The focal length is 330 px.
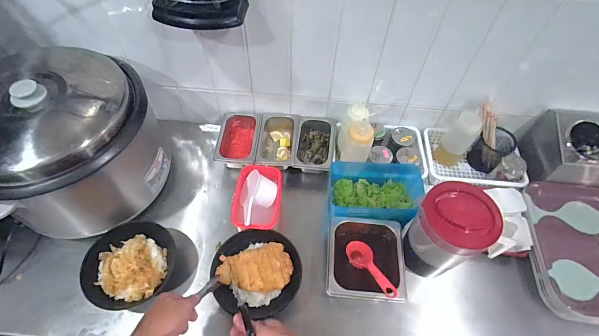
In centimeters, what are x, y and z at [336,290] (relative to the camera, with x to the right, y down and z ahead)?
(7.5, 25.3, 68.2)

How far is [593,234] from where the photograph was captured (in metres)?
0.791

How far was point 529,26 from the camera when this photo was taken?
2.317 ft

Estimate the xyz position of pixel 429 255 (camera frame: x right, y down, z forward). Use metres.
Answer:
(0.280, 0.190, 0.714)

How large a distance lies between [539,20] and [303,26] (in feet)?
1.624

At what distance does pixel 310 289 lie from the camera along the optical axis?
30.63 inches

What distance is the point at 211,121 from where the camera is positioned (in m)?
1.029

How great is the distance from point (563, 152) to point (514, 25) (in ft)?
1.177

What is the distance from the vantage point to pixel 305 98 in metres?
0.900

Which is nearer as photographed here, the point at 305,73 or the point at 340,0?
the point at 340,0

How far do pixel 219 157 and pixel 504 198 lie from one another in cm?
74.7

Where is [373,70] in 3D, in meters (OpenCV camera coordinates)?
(0.179, -0.236, 0.799)

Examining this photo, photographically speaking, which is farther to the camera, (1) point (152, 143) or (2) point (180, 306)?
(1) point (152, 143)

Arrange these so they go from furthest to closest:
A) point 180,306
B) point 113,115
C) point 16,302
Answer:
point 16,302 > point 113,115 > point 180,306

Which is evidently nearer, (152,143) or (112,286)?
(112,286)

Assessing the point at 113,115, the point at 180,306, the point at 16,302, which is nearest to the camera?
the point at 180,306

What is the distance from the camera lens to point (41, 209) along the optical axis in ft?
2.504

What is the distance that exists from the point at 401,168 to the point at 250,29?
0.488 m

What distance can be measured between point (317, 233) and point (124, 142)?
48.0cm

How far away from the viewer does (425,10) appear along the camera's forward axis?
66.0 centimetres

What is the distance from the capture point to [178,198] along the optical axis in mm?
902

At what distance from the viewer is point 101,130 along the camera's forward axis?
0.644 meters

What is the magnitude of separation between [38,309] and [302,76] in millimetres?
819
